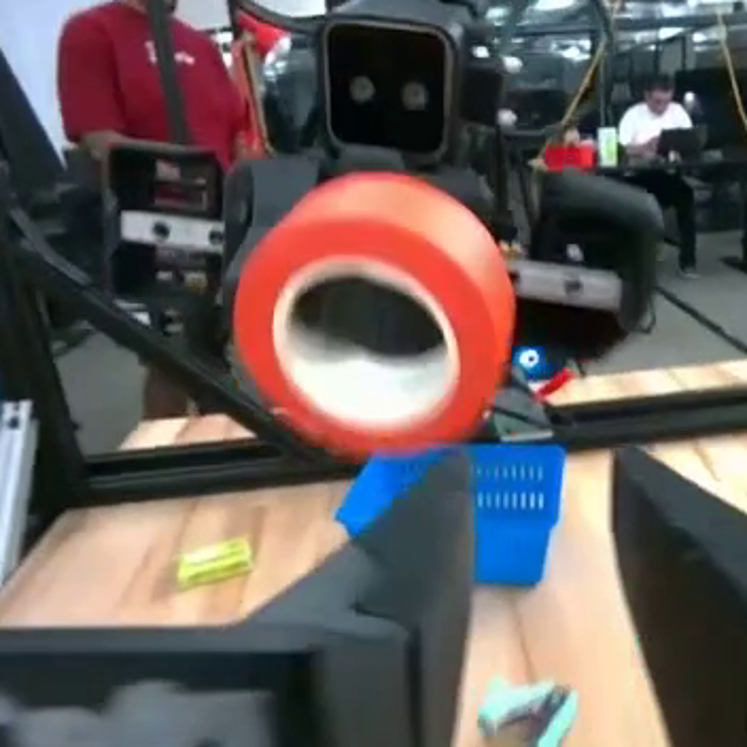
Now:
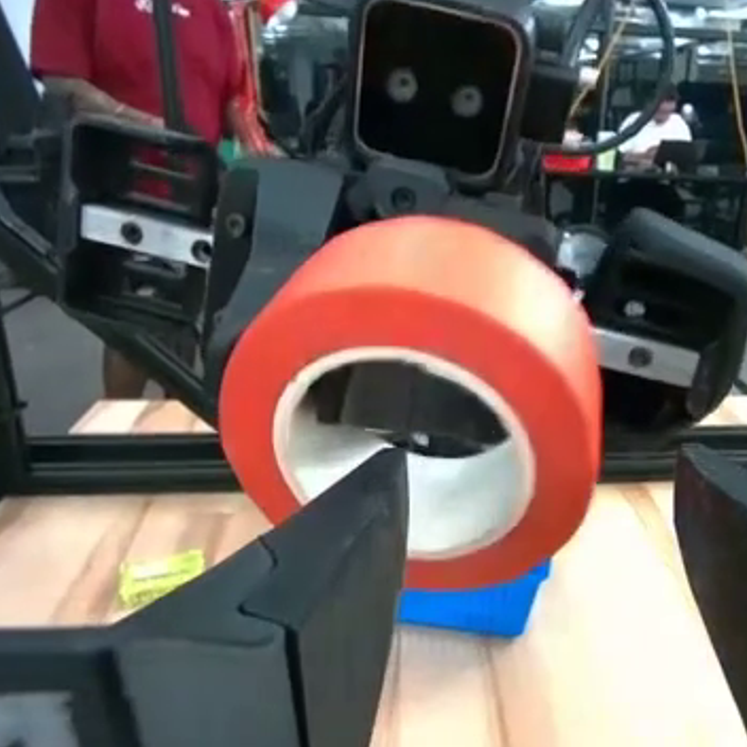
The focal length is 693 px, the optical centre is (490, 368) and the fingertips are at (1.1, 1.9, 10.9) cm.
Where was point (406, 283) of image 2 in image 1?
[354, 215]
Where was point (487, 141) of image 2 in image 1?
[435, 126]
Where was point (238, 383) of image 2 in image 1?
[243, 302]
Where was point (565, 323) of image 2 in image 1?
[476, 243]
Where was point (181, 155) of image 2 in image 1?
[193, 166]
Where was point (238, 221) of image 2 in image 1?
[242, 207]
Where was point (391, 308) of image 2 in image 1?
[345, 233]
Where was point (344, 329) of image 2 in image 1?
[313, 251]
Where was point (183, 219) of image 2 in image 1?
[200, 216]
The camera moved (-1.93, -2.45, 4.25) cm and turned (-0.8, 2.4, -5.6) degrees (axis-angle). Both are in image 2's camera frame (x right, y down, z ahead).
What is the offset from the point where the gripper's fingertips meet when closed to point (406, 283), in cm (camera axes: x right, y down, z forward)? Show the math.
Same point in image 1: (354, 215)
Lens distortion: small
Corrected for the turn = (354, 215) rotated by (0.8, -2.4, 5.6) degrees = (339, 189)
Disparity in y = 189 - 283 = -94 px
Pixels from centre = 189 - 368 = -179 px
Depth = (focal length * move down - pixels from centre * move ahead) / disparity = (693 * (-2.45) - (-179) * 4.25) / (-94) = (-1697.85 - (-760.75)) / (-94) = -937.1 / (-94) = 10.0 cm
Right of the camera = (x - centre x) * depth / focal length = (406 - 490) * 10.0 / 693 = -1.2 cm
Down from the camera = (y - centre y) * depth / focal length = (283 - 368) * 10.0 / 693 = -1.2 cm
From the fingertips = (right, down, depth) - fingertips = (-1.2, -1.2, 10.0) - (1.1, 1.9, 10.9) = (-2.3, -3.1, -0.9) cm
Between the fingers? no
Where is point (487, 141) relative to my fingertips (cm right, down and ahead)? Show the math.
Same point in image 1: (435, 126)
Lens distortion: small
Corrected for the turn = (435, 126) rotated by (0.8, -2.4, 5.6) degrees = (430, 109)
Disparity in x = 430 - 487 = -57 px
Pixels from centre = 430 - 490 = -60 px
Depth = (focal length * move right - pixels from centre * move ahead) / disparity = (693 * (-1.93) - (-60) * 4.25) / (-57) = (-1337.49 - (-255)) / (-57) = -1082.49 / (-57) = 19.0 cm
Right of the camera = (x - centre x) * depth / focal length = (487 - 490) * 19.0 / 693 = -0.1 cm
Down from the camera = (y - centre y) * depth / focal length = (141 - 368) * 19.0 / 693 = -6.2 cm
From the fingertips = (right, down, depth) - fingertips = (-0.1, -6.2, 19.0) - (1.1, 1.9, 10.9) = (-1.2, -8.1, 8.1) cm
Between the fingers? no
